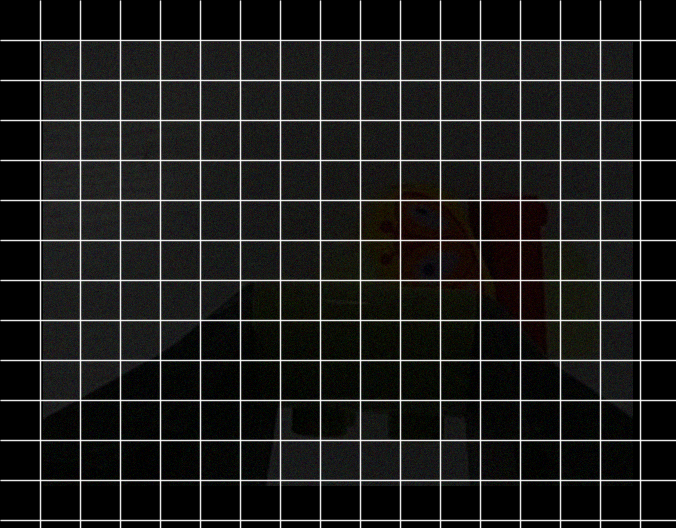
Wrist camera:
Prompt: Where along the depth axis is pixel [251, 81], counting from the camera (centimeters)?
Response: 32.0 cm

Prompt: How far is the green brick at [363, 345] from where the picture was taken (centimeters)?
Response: 13.3 cm

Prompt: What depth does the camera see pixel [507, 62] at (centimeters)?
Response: 33.2 cm

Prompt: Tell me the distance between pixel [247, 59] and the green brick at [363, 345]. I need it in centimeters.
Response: 21.1 cm

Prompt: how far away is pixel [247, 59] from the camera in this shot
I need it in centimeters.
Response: 31.9 cm

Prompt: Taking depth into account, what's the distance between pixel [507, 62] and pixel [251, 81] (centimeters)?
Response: 10.4 cm

